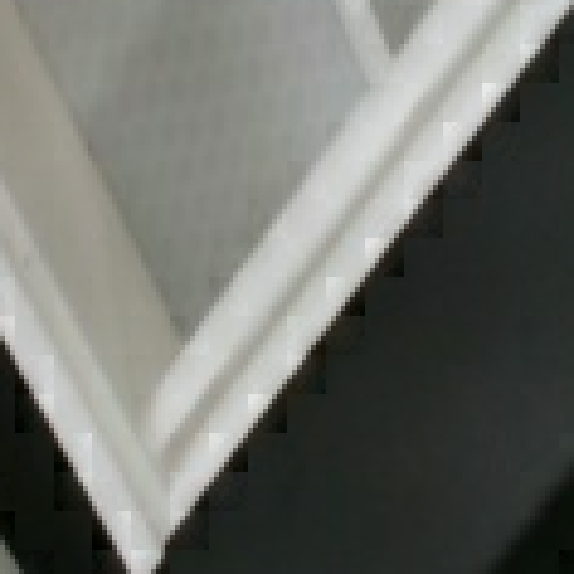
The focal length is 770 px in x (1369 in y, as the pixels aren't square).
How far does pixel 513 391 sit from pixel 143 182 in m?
0.105

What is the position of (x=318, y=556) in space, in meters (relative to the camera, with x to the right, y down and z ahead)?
(0.009, 0.043, 0.218)

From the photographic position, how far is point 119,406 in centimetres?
14.7

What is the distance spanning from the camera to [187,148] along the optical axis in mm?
196

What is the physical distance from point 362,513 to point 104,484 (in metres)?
0.092

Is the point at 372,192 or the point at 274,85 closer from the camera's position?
the point at 372,192

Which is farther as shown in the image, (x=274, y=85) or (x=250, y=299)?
(x=274, y=85)

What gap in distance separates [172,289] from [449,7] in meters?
0.088

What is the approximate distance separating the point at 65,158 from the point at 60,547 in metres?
0.069

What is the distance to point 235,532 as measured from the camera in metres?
0.215

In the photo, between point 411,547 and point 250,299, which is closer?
point 250,299

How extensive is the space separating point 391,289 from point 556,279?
4.4cm

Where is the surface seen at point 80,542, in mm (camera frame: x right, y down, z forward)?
(-58, 40, 212)

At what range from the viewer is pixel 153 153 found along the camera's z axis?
0.196m

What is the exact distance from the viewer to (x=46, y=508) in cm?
21.0

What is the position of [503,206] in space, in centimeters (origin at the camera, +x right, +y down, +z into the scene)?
(5.7, -1.2, 20.5)

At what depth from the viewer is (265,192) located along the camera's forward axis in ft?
0.653

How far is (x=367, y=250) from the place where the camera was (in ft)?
0.479

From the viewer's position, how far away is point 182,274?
0.660 feet

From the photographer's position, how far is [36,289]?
0.141 m
